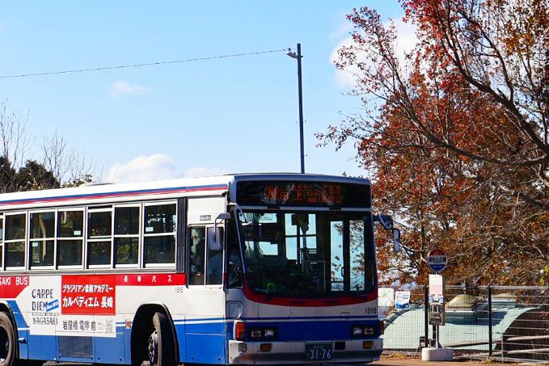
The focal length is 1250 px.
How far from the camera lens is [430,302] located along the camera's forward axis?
27.1 meters

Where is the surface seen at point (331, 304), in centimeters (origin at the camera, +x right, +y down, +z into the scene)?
(85, 179, 1852)

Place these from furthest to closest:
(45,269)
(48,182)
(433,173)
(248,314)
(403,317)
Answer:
(48,182)
(433,173)
(403,317)
(45,269)
(248,314)

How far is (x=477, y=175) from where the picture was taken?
3099 centimetres

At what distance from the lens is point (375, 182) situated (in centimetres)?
3615

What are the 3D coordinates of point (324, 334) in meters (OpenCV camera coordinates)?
(0.74, 2.24, 18.44)

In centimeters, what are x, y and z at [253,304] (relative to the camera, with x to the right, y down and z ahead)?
(-30, 174, 1796)

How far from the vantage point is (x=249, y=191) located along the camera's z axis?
18.3 metres

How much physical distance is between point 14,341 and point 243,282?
5902 mm

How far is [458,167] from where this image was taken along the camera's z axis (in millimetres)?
32591

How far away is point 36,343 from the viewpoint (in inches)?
846

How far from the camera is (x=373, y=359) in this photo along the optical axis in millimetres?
19265

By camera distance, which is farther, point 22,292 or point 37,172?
point 37,172

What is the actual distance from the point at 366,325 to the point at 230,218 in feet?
8.85

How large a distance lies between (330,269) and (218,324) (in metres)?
1.88

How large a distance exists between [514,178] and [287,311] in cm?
1469

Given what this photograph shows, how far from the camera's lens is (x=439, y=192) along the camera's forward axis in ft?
110

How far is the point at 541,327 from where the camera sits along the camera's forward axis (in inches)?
982

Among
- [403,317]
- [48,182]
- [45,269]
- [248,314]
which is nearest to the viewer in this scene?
[248,314]

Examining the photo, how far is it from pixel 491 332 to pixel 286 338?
27.6 feet

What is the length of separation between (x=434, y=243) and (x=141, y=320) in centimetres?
1557

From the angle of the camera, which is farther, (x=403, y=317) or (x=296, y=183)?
(x=403, y=317)

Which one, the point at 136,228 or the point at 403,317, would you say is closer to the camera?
the point at 136,228
